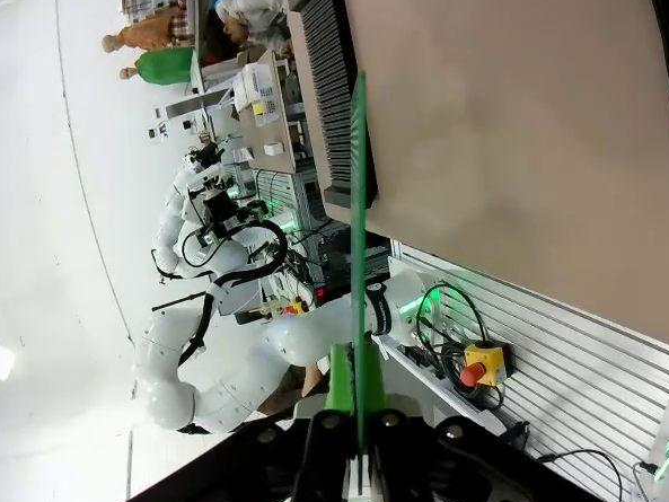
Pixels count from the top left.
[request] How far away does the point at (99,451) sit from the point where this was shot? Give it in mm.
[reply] about 3323 mm
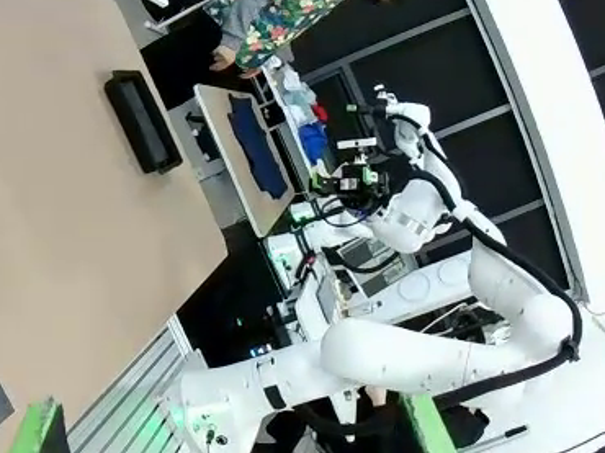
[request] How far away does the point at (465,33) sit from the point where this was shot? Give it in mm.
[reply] about 4730 mm
